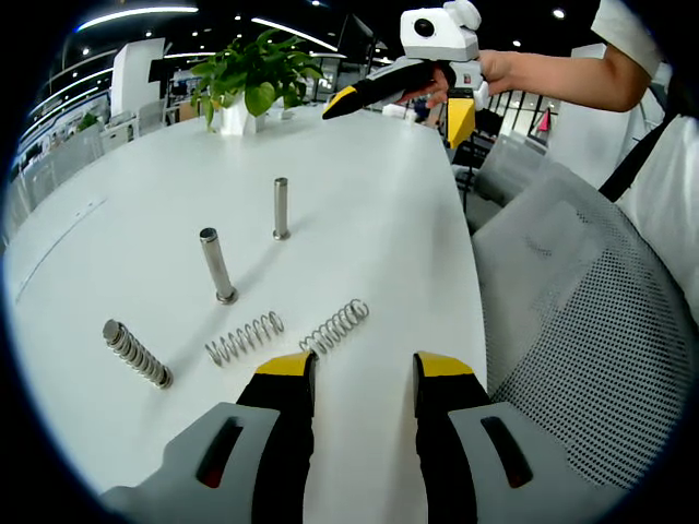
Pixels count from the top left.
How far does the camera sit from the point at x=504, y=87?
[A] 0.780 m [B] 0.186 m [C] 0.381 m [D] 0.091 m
[B]

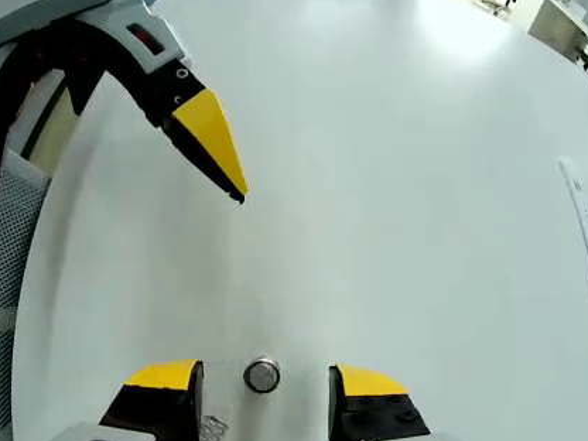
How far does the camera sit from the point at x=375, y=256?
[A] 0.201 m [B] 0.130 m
[A]

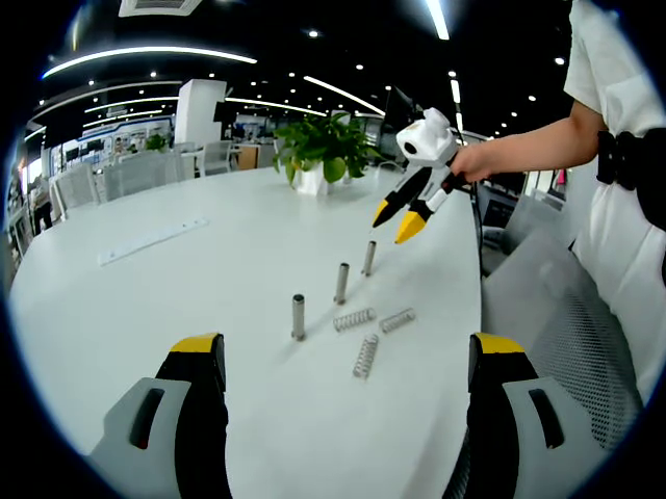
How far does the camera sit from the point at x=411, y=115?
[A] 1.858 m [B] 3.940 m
[A]

